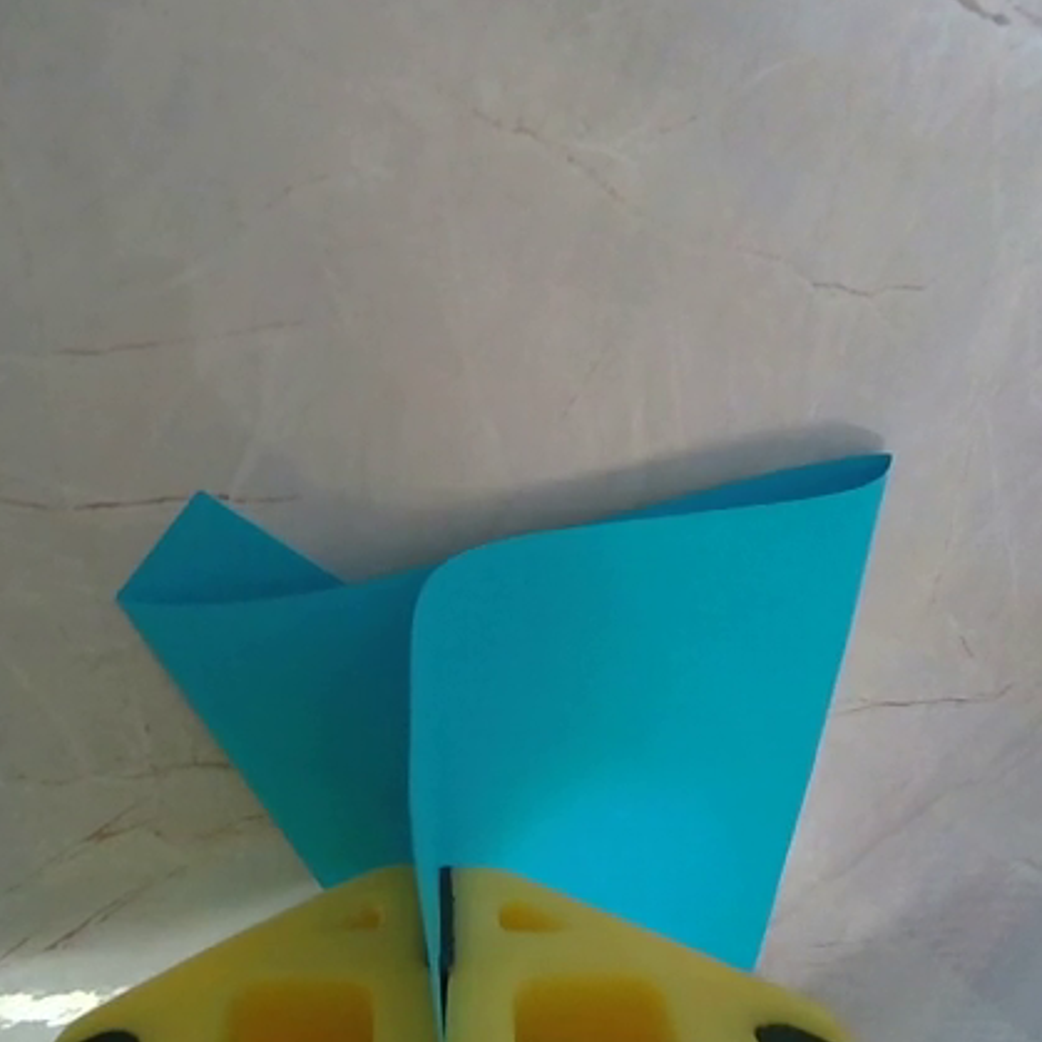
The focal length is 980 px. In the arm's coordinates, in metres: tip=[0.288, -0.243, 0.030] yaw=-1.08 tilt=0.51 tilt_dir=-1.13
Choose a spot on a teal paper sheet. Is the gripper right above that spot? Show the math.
Teal paper sheet: at (583, 710)
Going straight down, the gripper lands at: (397, 861)
Error right in the picture ≈ 0.023 m
Error up in the picture ≈ 0.011 m
Picture right, in the arm's axes = (cos(yaw), sin(yaw)) = (cos(-1.08), sin(-1.08)) = (0.471, -0.882)
Picture up, in the arm's axes = (-sin(yaw), cos(yaw)) = (0.882, 0.471)
Move = error right * picture right + error up * picture up = 0.023 * (0.471, -0.882) + 0.011 * (0.882, 0.471) = (0.021, -0.015) m
Target = tip + move = (0.288, -0.243) + (0.021, -0.015) = (0.309, -0.258) m
Distance to move = sqrt(0.021^2 + (-0.015)^2) = 0.026 m
Lined up (within 0.02 m)? 0.026 >= 0.02, so no
